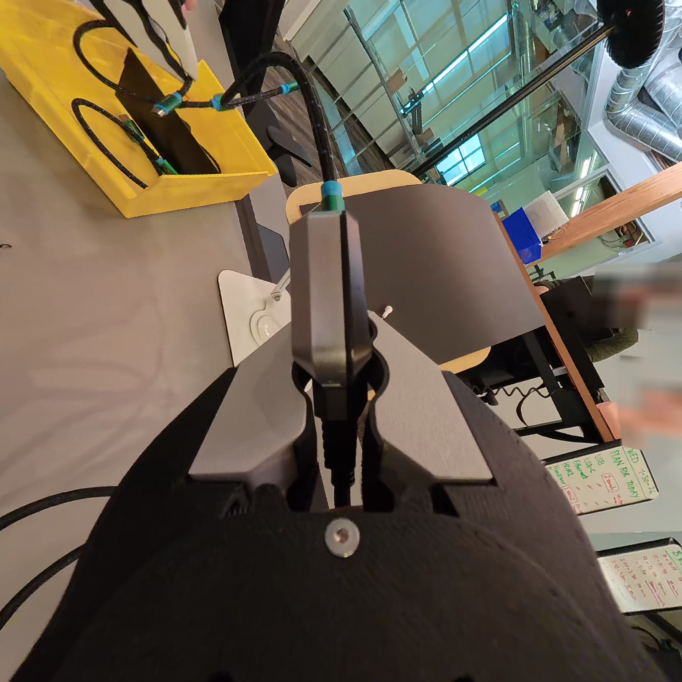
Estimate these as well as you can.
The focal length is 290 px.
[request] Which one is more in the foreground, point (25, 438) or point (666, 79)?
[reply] point (25, 438)
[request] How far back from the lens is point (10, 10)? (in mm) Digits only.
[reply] 298
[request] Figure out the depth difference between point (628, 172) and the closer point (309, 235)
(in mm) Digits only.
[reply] 2830
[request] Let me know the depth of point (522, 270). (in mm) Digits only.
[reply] 1338
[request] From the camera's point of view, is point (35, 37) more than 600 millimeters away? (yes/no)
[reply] No
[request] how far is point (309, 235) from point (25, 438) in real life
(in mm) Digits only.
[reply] 330
